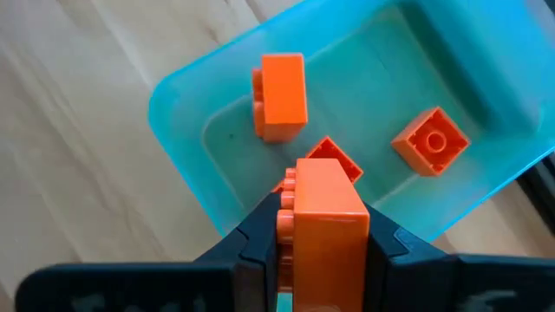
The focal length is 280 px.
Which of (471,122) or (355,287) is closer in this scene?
(355,287)

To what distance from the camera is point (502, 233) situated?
0.20 meters

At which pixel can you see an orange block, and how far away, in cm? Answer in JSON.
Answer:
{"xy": [323, 204], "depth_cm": 7.6}

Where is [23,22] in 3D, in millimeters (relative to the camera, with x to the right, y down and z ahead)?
(-168, -87, 181)

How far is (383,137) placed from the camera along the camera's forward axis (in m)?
0.20

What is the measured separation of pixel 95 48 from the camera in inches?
7.26

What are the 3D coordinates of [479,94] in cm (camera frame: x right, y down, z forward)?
(13.2, -4.2, 18.8)

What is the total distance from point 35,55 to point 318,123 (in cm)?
19.0

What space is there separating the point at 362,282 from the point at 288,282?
2.1 cm

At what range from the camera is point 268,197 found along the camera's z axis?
0.10 metres

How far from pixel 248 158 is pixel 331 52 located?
95mm

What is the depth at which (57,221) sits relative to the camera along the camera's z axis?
174 mm

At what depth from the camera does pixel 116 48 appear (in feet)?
0.61

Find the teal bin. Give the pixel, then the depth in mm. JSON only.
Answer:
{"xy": [217, 95], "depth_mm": 168}

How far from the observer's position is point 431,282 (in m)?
0.05

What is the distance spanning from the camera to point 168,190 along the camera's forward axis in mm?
182

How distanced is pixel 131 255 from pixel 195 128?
0.294 feet

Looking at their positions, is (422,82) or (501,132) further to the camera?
(422,82)

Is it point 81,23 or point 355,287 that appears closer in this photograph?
point 355,287
